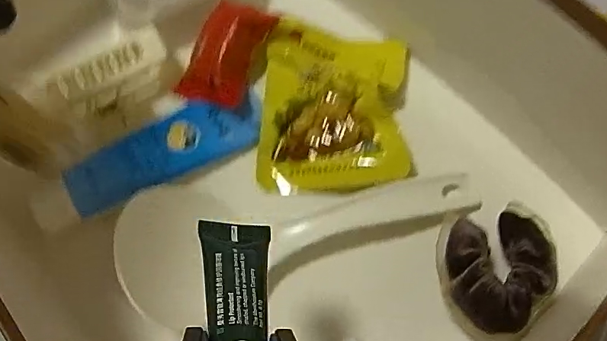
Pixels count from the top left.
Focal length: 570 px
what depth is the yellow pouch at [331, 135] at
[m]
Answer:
0.290 metres
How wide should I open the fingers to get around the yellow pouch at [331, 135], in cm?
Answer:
6.9 centimetres
